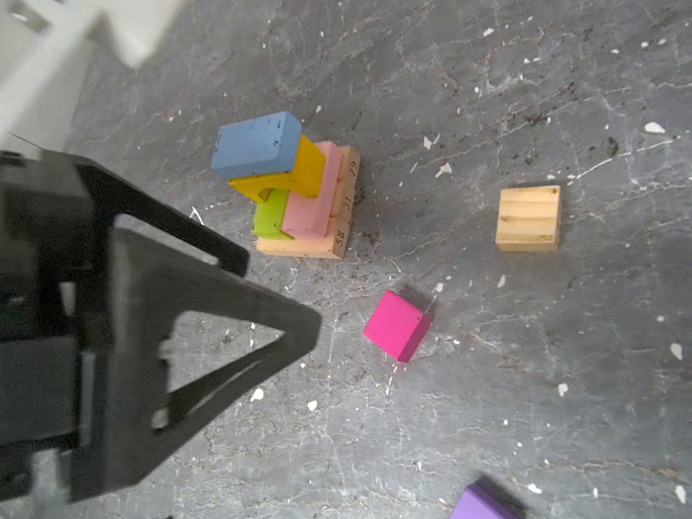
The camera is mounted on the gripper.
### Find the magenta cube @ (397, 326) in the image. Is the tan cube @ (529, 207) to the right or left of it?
Right.

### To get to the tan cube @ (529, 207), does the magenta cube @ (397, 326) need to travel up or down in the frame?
Up.

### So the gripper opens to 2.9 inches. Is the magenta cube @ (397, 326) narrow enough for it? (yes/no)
Yes.

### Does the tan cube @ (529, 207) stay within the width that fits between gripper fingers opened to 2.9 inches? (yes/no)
Yes.

